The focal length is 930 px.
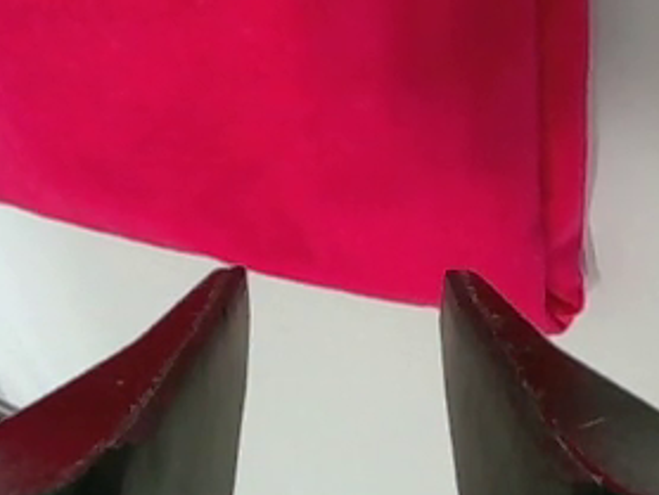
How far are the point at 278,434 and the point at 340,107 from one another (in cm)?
17.8

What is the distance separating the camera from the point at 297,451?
33.4 centimetres

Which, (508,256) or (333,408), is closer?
(508,256)

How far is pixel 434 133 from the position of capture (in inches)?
6.92

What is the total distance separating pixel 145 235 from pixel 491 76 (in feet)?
0.36

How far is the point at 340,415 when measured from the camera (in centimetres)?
30.2

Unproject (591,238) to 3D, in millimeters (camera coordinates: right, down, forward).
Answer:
(54, -3, 192)

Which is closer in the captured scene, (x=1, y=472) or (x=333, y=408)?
(x=1, y=472)

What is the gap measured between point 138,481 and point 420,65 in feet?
0.36

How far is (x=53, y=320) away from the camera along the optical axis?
39.9 centimetres

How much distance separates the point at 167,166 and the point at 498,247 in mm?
83

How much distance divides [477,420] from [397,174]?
0.09 meters

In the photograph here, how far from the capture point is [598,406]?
0.09 metres

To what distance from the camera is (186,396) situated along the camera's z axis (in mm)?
94

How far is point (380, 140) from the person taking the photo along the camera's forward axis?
7.24 inches

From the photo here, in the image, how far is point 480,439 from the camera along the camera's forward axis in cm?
10.7

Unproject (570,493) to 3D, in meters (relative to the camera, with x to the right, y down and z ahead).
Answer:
(0.016, 0.016, 0.064)

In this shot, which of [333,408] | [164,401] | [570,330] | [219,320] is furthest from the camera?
[333,408]

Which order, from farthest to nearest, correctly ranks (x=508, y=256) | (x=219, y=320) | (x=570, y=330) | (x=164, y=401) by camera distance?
(x=570, y=330) → (x=508, y=256) → (x=219, y=320) → (x=164, y=401)

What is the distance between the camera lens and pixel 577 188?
178 millimetres

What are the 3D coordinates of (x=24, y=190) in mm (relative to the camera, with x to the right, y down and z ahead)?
(-82, -16, 250)

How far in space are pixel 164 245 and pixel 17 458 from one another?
0.542 ft

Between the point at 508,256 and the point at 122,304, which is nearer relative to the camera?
the point at 508,256
